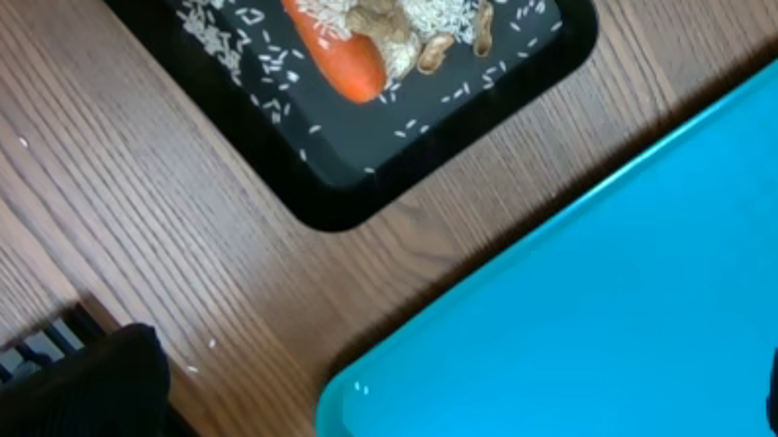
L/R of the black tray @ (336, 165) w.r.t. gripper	left
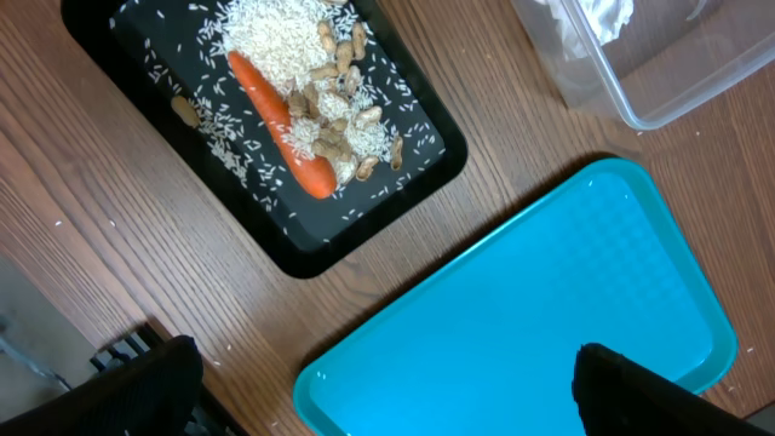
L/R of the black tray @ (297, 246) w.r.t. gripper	left
